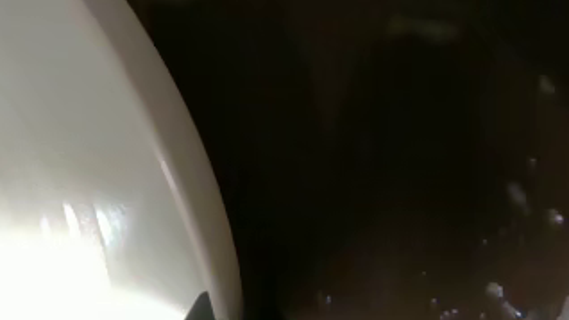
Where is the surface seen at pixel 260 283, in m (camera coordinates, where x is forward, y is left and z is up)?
(0.101, 0.004, -0.021)

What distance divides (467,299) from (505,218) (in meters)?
0.014

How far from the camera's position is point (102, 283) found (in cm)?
11.0

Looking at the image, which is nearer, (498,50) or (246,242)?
(498,50)

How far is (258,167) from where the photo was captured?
92 mm

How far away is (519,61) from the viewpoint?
2.88 inches

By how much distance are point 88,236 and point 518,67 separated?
77 millimetres

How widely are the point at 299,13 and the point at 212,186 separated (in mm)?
31

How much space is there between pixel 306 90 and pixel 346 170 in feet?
0.044

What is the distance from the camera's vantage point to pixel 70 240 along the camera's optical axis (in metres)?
0.108

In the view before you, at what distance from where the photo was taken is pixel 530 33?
7.1 centimetres

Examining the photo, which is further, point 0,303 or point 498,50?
point 0,303

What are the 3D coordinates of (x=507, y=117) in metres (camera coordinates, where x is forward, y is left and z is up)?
(0.076, -0.028, 0.006)

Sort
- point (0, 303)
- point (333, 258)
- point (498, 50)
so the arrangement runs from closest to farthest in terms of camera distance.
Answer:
point (498, 50) < point (333, 258) < point (0, 303)

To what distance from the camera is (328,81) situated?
3.25 inches

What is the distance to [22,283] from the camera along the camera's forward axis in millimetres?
118

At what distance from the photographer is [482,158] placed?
0.079 meters
